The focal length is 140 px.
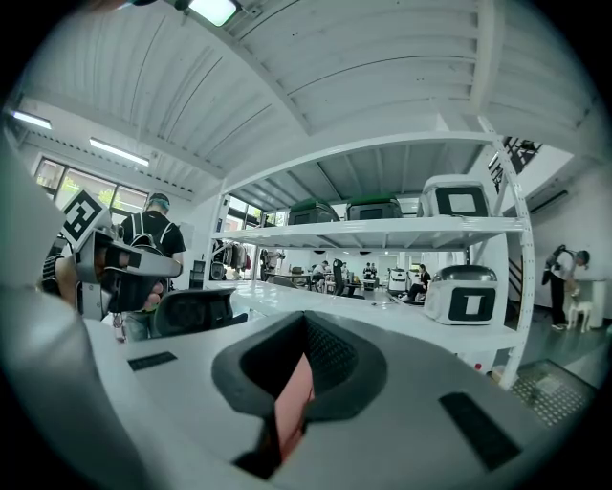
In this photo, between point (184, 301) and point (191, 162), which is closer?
point (184, 301)

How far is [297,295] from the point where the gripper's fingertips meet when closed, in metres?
1.00

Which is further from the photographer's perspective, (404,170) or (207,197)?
(207,197)

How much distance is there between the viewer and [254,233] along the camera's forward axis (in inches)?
33.15

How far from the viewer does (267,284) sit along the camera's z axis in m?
1.37

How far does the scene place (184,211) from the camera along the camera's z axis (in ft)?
11.39

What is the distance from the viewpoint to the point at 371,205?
27.69 inches

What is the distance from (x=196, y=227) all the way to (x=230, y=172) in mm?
2488

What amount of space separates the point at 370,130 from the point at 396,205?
1.09 m

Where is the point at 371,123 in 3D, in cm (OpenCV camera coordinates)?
(66.9, -119.8, 114.1)

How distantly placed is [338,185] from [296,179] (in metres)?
0.30

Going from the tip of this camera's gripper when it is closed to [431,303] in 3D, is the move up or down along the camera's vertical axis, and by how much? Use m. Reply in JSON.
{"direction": "down", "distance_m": 0.230}

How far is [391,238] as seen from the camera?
0.69 meters

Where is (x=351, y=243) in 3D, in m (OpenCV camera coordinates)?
(0.318, 0.007, 0.968)

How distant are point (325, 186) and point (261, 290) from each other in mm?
936

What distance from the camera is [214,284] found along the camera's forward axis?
103.0 centimetres

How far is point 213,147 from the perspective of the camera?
1891 millimetres

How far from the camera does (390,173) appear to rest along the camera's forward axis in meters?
0.77

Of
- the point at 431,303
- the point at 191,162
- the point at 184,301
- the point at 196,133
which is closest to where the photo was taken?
the point at 184,301

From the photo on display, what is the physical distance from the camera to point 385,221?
48.8 cm

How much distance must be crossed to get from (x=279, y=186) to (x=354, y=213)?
0.65 meters

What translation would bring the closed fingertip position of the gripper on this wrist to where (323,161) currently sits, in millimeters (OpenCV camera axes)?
(113, -519, 655)

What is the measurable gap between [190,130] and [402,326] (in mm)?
3023

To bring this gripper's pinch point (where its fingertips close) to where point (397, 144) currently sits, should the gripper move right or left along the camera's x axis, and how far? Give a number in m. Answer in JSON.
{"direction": "right", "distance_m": 0.422}

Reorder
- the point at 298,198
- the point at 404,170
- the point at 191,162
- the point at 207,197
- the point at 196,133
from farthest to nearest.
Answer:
the point at 207,197, the point at 191,162, the point at 196,133, the point at 298,198, the point at 404,170

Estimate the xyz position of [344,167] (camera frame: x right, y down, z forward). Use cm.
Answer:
(23.8, -45.0, 79.9)

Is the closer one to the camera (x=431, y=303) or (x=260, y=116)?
(x=431, y=303)
